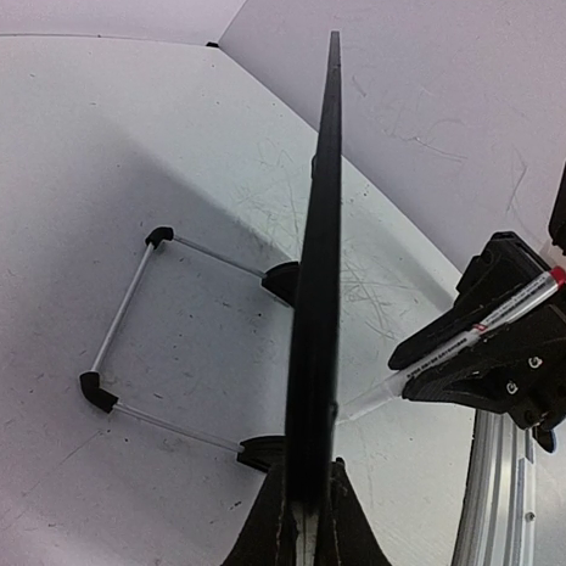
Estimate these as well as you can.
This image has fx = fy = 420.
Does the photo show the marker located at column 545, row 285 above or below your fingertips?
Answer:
In the photo, the marker located at column 545, row 285 is above the fingertips.
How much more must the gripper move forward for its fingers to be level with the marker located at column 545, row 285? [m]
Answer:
I'd say 0.09 metres.
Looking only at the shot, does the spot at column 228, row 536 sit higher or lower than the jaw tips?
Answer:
In the shot, the spot at column 228, row 536 appears lower than the jaw tips.
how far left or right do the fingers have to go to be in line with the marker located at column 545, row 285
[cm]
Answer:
Maybe 11 centimetres to the right.
